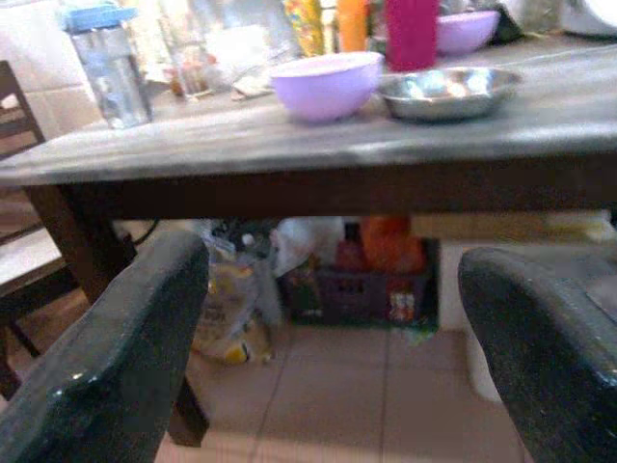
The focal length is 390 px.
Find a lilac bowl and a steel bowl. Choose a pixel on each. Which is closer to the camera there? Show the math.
Lilac bowl: pixel (327, 81), depth ≈ 41.8 cm
Steel bowl: pixel (445, 89), depth ≈ 47.2 cm
Depths: 41.8 < 47.2
Closer to the camera: lilac bowl
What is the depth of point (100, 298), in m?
0.068
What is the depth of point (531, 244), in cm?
87.7
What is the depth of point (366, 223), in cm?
101.4
